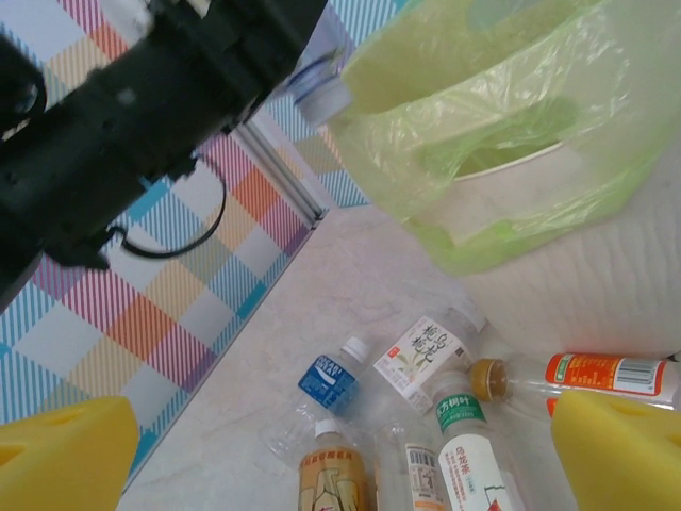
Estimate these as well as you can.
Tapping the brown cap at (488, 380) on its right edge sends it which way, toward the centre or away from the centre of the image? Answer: Toward the centre.
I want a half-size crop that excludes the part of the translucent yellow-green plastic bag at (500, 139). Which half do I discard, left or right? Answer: Right.
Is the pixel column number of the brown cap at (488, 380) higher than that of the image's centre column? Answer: Yes.
